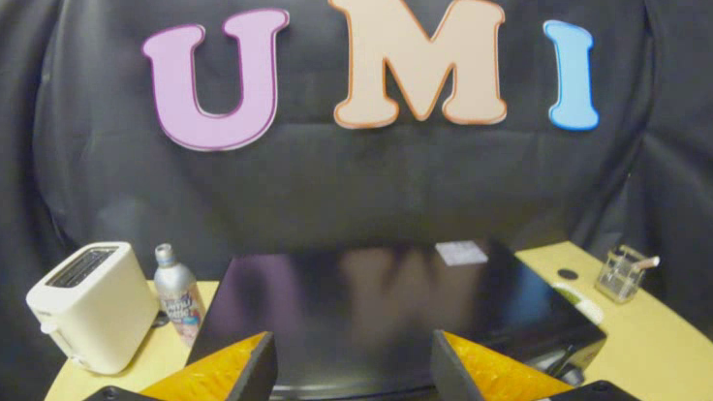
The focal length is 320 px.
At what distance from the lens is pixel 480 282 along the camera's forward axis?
27.2 cm

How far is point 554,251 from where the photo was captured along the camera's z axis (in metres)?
0.689

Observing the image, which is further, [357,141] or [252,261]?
[357,141]

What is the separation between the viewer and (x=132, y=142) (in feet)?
1.698

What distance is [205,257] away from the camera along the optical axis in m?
0.615

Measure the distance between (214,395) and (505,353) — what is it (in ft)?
0.605

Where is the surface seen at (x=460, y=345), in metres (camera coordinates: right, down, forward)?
(0.046, 0.073, 0.122)

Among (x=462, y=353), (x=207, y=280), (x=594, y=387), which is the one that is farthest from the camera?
(x=207, y=280)

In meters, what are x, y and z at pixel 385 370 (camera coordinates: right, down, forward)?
(0.018, 0.122, 0.173)

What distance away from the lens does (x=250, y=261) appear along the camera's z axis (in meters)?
0.322

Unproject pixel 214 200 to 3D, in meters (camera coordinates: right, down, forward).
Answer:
(-0.278, -0.003, 0.579)

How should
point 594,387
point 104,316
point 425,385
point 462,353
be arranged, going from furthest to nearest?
point 104,316 → point 425,385 → point 462,353 → point 594,387

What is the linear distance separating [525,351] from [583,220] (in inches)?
28.69

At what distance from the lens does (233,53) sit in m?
0.491

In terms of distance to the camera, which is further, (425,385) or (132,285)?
(132,285)

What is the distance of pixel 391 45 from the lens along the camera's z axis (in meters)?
0.501

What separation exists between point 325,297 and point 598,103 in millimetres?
806

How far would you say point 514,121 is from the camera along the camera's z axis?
0.586 metres

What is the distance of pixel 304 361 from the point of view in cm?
18.0

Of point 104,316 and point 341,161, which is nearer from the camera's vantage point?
point 104,316

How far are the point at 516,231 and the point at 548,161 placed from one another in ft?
0.662

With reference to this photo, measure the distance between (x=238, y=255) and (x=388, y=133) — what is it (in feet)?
1.351

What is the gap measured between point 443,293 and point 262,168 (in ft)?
1.410
